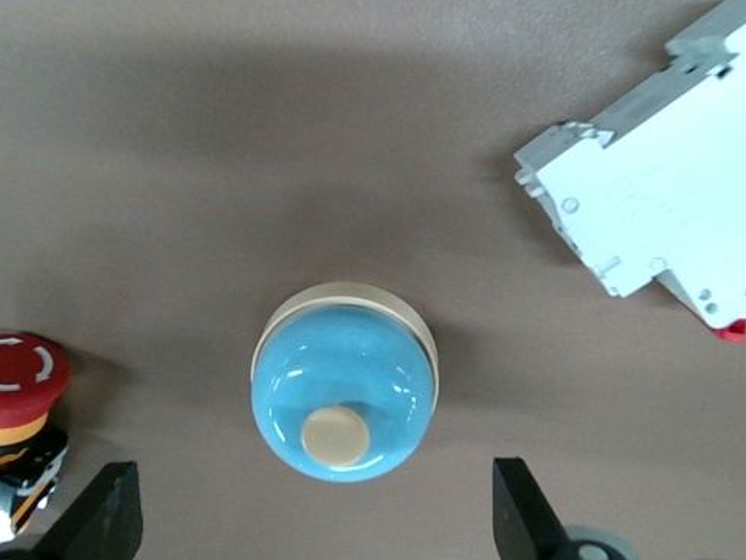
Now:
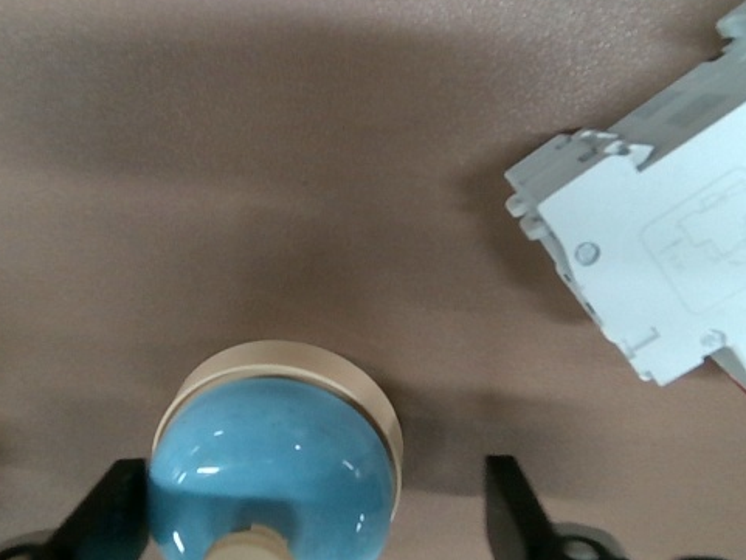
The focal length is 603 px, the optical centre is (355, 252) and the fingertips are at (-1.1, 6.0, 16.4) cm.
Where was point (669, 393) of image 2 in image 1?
[632, 318]
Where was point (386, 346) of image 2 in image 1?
[427, 285]
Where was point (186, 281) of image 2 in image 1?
[277, 237]
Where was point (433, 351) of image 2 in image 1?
[462, 289]
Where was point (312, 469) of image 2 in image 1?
[375, 369]
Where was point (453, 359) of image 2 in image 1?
[477, 294]
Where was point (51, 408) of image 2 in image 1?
[171, 338]
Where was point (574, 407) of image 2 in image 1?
[567, 331]
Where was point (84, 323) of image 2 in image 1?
[198, 271]
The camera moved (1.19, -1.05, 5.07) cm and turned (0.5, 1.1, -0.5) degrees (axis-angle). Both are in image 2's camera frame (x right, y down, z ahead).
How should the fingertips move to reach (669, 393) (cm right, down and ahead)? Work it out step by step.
Same point in image 1: (632, 318)
Lens distortion: small
Corrected for the turn = (632, 318) rotated by (-0.5, -1.1, 0.5) degrees = (618, 325)
Shift in y = 325 − 393 = -68 px
Pixels from centre = 325 − 252 = 73 px
Depth = (focal length × move down − pixels from centre × move ahead) ÷ shift = (603 × (-1.05) − 73 × 5.07) ÷ (-68) = (-633.15 − 370.11) ÷ (-68) = -1003.26 ÷ (-68) = 14.8 cm
Right of the camera = (x − centre x) × depth ÷ focal length = (669 − 355) × 14.8 ÷ 603 = 7.7 cm
Down from the camera = (y − centre y) × depth ÷ focal length = (393 − 252) × 14.8 ÷ 603 = 3.5 cm
Offset = (right, down, depth) − fingertips = (7.7, 3.5, 14.8) − (-1.1, 6.0, 16.4) = (8.8, -2.5, -1.6) cm
Between the fingers? no
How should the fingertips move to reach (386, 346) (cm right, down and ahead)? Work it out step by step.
Same point in image 1: (427, 285)
Lens distortion: small
Corrected for the turn = (427, 285) rotated by (-0.5, -1.1, 0.5) degrees = (415, 291)
Shift in y = 291 − 346 = -55 px
Pixels from centre = 291 − 252 = 39 px
Depth = (focal length × move down − pixels from centre × move ahead) ÷ shift = (603 × (-1.05) − 39 × 5.07) ÷ (-55) = (-633.15 − 197.73) ÷ (-55) = -830.88 ÷ (-55) = 15.1 cm
Right of the camera = (x − centre x) × depth ÷ focal length = (386 − 355) × 15.1 ÷ 603 = 0.8 cm
Down from the camera = (y − centre y) × depth ÷ focal length = (346 − 252) × 15.1 ÷ 603 = 2.4 cm
Offset = (right, down, depth) − fingertips = (0.8, 2.4, 15.1) − (-1.1, 6.0, 16.4) = (1.9, -3.6, -1.3) cm
Between the fingers? no
